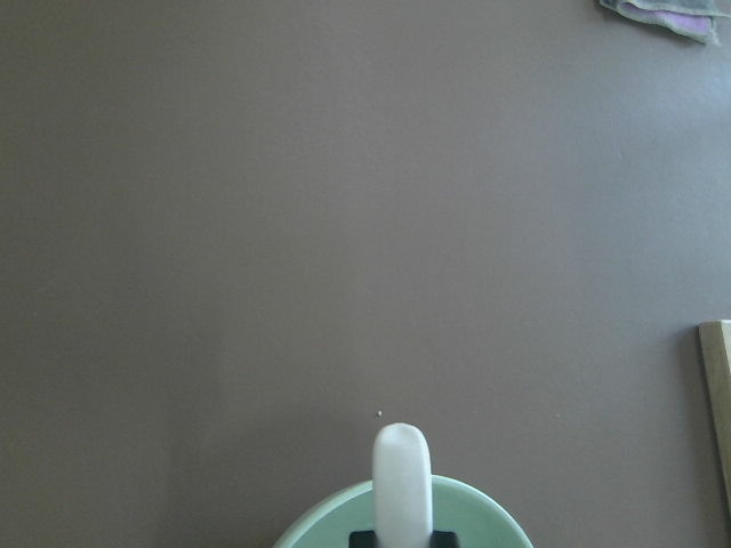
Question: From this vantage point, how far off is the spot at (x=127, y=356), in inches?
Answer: 9.3 in.

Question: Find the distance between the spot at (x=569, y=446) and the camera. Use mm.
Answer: 308 mm.

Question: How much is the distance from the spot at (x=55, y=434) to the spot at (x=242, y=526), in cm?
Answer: 9.0 cm.

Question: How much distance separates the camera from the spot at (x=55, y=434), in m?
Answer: 0.221 m.

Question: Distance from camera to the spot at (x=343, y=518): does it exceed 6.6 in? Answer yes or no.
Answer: Yes.

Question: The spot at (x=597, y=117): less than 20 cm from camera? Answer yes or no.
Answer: No.

